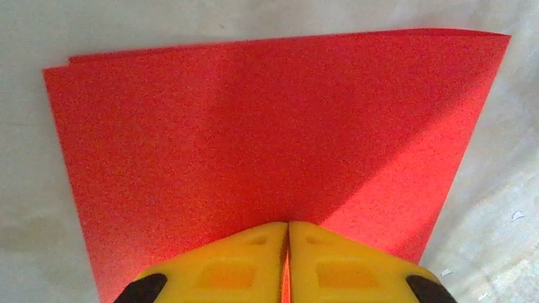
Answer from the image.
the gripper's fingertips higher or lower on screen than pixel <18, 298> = higher
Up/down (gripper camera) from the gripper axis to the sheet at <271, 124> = up
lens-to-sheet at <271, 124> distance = 7 cm
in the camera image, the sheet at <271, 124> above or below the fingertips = above
